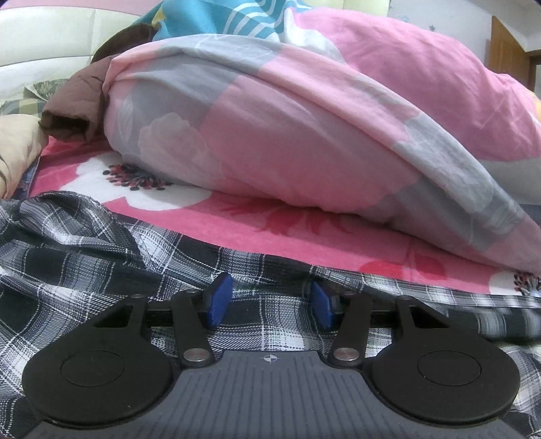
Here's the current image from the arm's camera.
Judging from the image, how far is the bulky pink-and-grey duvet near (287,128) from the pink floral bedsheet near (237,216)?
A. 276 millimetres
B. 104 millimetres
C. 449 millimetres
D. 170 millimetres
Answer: B. 104 millimetres
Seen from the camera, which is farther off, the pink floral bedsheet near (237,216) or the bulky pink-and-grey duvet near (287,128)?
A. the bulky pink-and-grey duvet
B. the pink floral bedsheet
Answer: B. the pink floral bedsheet
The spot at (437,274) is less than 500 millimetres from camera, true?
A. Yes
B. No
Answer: A. Yes
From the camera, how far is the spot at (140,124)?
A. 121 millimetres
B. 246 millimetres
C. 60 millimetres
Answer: B. 246 millimetres
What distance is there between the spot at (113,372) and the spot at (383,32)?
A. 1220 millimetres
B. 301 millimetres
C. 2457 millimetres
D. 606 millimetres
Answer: B. 301 millimetres
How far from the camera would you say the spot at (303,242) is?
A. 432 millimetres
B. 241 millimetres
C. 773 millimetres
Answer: B. 241 millimetres
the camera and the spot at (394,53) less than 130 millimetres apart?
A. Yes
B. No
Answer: B. No
